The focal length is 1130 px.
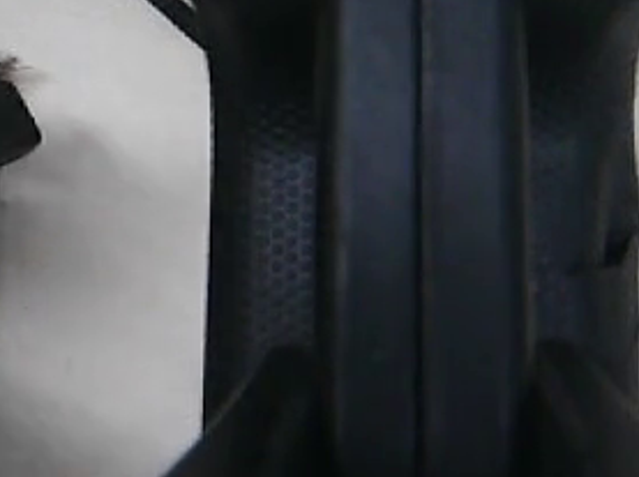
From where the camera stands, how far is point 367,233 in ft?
0.338

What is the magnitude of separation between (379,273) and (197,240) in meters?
0.238

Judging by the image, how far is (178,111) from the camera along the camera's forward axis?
344 millimetres

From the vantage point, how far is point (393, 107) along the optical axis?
104mm

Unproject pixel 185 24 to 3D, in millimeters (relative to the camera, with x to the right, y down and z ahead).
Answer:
(-41, -66, 347)

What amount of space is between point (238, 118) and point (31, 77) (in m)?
0.242

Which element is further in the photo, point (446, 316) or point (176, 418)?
point (176, 418)

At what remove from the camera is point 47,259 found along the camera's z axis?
346mm

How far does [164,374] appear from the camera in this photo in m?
0.334

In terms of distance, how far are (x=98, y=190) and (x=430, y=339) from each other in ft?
0.846

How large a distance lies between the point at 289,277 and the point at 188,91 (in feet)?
0.739

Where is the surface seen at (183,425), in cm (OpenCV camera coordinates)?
(-3.8, 5.3, 33.0)

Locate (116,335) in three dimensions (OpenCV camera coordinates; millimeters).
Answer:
(-59, 28, 338)

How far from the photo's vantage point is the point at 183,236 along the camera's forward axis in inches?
13.33

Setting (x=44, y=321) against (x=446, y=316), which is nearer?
(x=446, y=316)

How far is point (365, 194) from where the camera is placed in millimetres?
103

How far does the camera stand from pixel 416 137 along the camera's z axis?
0.103 meters

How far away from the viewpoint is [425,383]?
0.332ft
